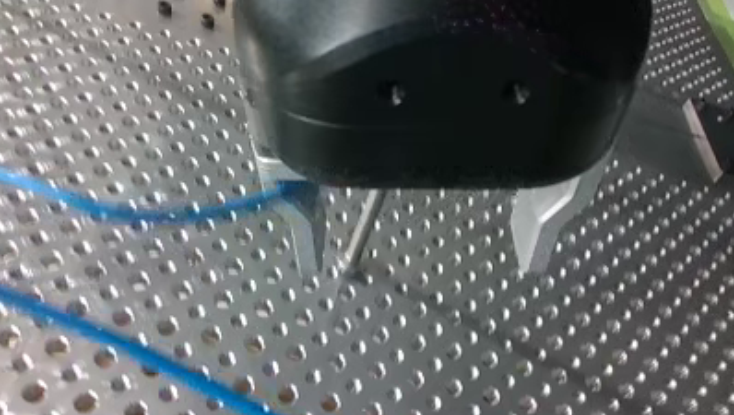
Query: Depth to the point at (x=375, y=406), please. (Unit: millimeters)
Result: 259 mm.
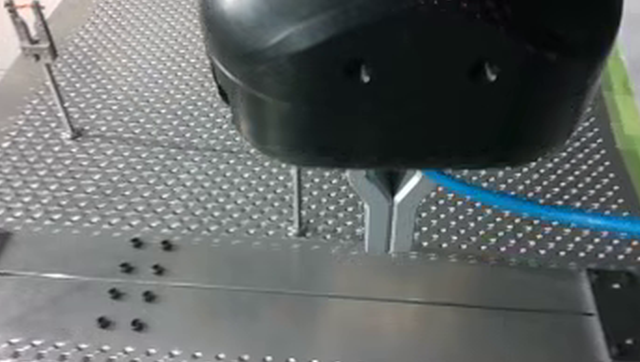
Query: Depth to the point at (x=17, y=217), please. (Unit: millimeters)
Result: 596 mm.
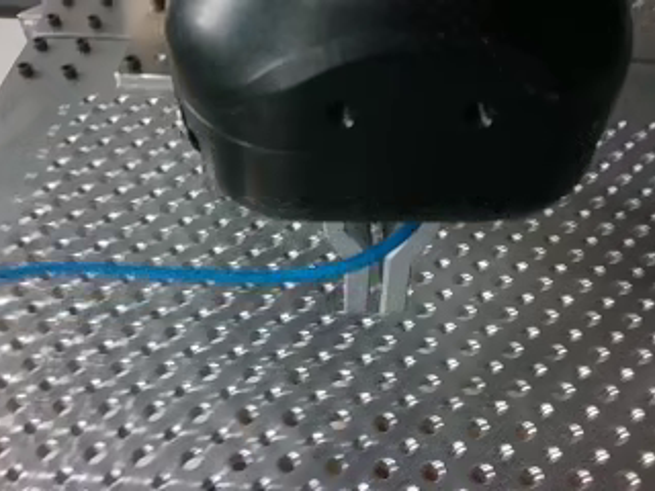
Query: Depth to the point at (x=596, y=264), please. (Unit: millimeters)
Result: 327 mm.
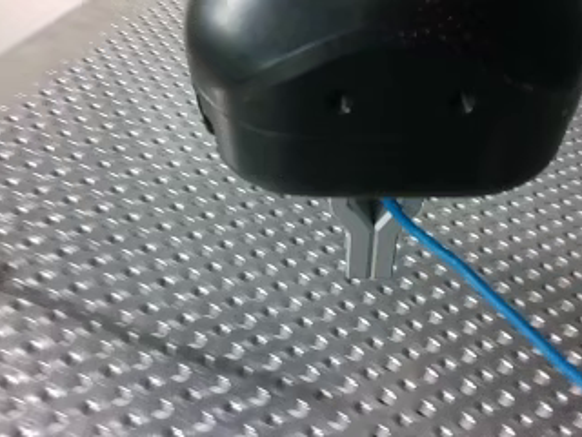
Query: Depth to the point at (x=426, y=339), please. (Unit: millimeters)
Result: 303 mm.
